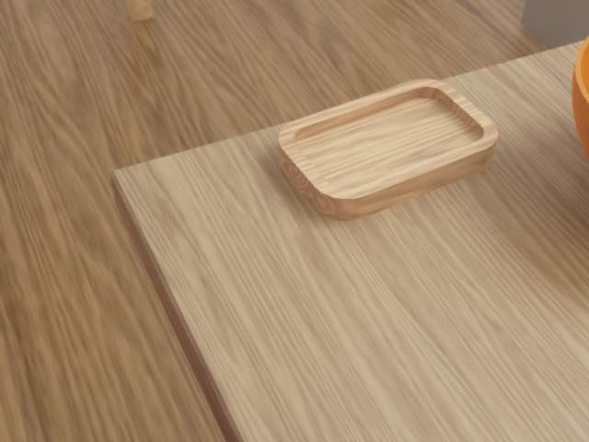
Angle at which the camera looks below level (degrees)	44
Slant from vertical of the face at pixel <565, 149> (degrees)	90
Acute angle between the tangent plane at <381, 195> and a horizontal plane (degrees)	89
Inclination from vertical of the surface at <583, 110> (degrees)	7
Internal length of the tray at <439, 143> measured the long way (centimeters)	10
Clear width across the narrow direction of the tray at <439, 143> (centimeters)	6
